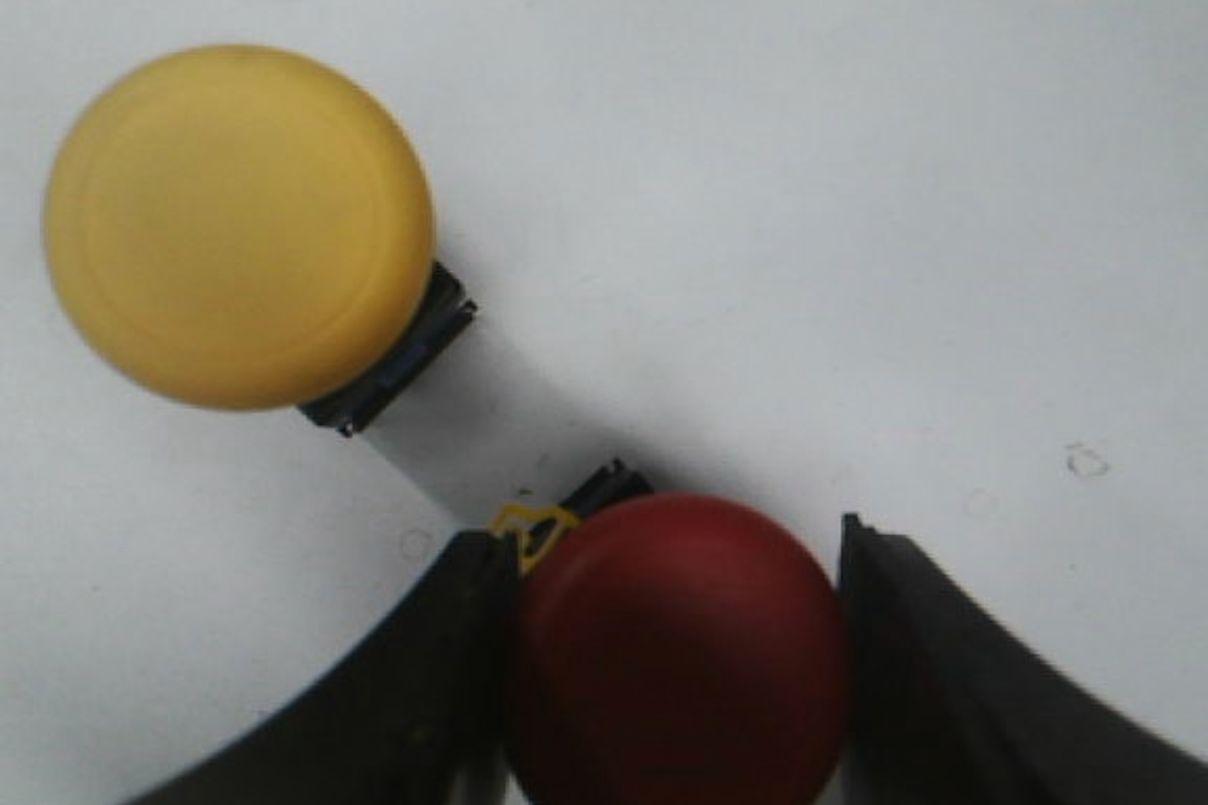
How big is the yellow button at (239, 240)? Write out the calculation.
Actual size ≈ 3.8 cm
Endpoints: (239, 47), (239, 407)
Size in pixels = 407 - 47 = 360 px
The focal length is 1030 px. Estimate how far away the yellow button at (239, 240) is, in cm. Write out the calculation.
Depth = focal length * actual size / size in pixels = 1030 * 3.8 / 360 = 10.9 cm
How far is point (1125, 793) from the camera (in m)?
0.07
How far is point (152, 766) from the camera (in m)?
0.17
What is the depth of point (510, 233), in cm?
18.9
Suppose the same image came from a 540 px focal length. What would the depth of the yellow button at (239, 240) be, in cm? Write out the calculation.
Depth = focal length * actual size / size in pixels = 540 * 3.8 / 360 = 5.7 cm
